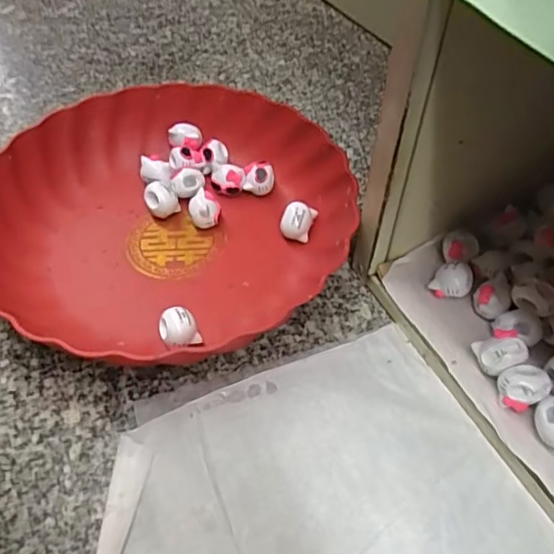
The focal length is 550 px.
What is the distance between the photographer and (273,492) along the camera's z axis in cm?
27.7

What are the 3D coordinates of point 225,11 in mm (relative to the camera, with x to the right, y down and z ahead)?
(-57, -295, 611)

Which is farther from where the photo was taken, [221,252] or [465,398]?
[221,252]

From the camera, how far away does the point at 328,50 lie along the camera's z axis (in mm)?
553

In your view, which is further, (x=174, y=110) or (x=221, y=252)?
(x=174, y=110)

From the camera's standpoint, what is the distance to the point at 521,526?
269mm

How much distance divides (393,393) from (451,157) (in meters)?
0.134

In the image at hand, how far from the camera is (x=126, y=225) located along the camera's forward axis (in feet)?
1.307

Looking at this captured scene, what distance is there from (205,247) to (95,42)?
32.8 cm

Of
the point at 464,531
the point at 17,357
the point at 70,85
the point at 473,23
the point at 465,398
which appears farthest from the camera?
the point at 70,85

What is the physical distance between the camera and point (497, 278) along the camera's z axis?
1.065 ft

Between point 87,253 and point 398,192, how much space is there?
216mm

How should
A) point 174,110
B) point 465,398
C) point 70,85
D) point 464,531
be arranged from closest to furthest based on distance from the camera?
1. point 464,531
2. point 465,398
3. point 174,110
4. point 70,85

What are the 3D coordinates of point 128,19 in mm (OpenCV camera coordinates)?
(-162, -281, 601)

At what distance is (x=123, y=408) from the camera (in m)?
0.311

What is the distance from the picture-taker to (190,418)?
11.67 inches

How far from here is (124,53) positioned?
557mm

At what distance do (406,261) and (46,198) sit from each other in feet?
0.852

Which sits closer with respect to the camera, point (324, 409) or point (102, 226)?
point (324, 409)

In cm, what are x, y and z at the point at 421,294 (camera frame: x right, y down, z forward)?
(8.7, 1.0, 33.4)

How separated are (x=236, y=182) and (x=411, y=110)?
178 mm

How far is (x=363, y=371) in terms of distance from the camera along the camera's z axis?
31.7cm

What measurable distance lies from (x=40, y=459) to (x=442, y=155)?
0.879 feet
